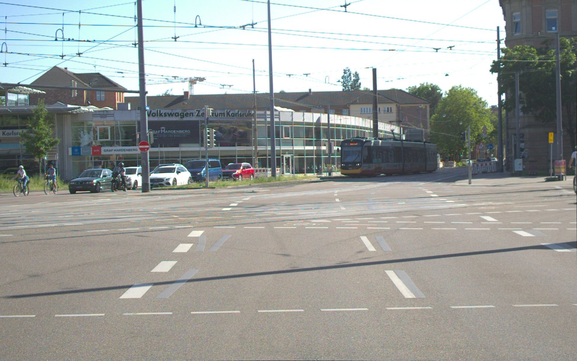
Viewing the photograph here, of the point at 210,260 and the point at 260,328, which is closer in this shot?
the point at 260,328

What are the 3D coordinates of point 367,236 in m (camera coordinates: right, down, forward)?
(1.64, 1.19, 20.77)

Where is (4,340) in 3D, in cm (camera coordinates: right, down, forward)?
(-251, 145, 918)

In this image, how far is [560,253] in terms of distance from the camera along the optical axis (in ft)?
58.2

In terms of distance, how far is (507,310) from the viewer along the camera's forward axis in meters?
11.0

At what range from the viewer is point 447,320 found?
1032 centimetres

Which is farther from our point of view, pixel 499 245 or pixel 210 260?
pixel 499 245

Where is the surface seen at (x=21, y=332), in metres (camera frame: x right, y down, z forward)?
(-2.48, 1.45, 9.66)

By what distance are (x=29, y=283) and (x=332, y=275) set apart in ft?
13.6

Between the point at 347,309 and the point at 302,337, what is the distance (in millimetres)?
1803

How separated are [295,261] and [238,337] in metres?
7.06

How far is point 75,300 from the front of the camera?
1208 cm

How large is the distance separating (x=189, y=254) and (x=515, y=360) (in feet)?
33.4

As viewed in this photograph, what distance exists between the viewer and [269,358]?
27.3 ft

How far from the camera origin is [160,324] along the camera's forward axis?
33.4 ft

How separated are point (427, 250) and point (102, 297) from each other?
7587 millimetres

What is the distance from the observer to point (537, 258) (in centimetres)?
1677

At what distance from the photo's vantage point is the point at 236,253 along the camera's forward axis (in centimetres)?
1771

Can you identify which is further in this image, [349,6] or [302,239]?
[349,6]

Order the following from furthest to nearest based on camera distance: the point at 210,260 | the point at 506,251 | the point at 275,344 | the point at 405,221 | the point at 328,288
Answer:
the point at 405,221 > the point at 506,251 > the point at 210,260 > the point at 328,288 > the point at 275,344

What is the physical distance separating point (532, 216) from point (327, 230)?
7027mm

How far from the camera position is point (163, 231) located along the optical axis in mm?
22089

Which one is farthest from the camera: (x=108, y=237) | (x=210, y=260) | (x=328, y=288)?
(x=108, y=237)
